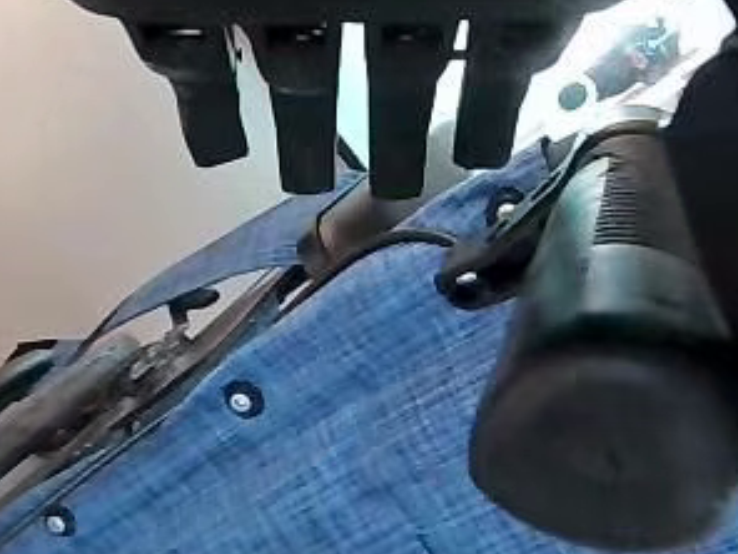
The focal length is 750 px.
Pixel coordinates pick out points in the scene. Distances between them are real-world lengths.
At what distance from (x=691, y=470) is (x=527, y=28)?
6.2cm

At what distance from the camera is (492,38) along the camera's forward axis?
0.351ft

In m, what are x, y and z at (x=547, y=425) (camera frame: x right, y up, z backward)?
(0.017, -0.014, -0.072)

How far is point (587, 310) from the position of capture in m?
0.072

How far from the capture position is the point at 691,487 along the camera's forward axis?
2.73 inches

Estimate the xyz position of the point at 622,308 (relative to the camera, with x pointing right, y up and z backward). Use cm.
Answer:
(2.4, -0.3, -7.1)

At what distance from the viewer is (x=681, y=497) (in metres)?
0.070

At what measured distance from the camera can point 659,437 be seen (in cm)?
6.9

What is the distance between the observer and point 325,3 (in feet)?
0.247

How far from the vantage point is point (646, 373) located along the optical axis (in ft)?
0.220

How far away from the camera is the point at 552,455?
2.90 inches

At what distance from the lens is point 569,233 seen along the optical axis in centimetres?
9.7

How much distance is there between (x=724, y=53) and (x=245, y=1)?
0.144 ft

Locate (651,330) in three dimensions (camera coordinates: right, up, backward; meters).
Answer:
(0.025, -0.005, -0.068)
